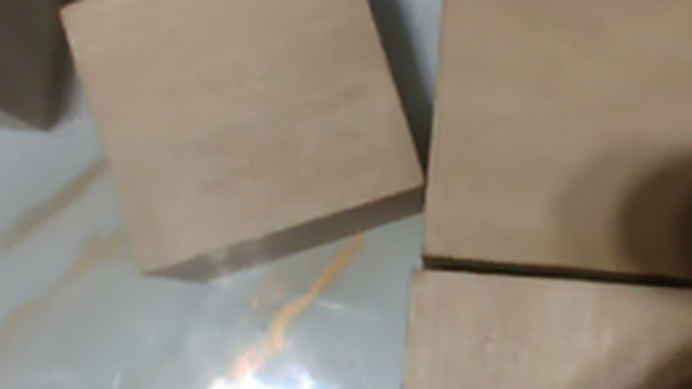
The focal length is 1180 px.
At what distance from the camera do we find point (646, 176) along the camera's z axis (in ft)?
0.756

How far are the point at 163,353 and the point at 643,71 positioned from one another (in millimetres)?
135

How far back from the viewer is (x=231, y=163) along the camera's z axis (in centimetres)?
23.7

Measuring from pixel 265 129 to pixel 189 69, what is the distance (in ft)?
0.065

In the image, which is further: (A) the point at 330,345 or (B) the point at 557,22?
(A) the point at 330,345

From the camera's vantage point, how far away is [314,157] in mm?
236

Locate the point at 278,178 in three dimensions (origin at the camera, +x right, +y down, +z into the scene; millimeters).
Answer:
(-14, -3, 236)

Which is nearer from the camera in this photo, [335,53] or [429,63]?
[335,53]

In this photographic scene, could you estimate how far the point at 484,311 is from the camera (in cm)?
23.1

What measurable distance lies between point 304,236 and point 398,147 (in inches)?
1.50

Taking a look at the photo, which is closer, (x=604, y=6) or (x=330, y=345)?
(x=604, y=6)

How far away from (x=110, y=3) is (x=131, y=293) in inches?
3.24

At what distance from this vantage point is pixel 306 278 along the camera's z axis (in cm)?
29.2

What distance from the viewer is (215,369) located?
0.291m

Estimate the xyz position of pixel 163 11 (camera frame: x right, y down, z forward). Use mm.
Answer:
(-37, -37, 242)

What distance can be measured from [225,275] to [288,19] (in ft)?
0.260

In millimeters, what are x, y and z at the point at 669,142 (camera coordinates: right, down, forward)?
(63, -10, 231)

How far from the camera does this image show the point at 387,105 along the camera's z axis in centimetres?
23.6

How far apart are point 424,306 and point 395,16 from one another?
0.306 ft

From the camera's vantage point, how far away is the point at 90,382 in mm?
293

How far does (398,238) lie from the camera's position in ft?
0.956
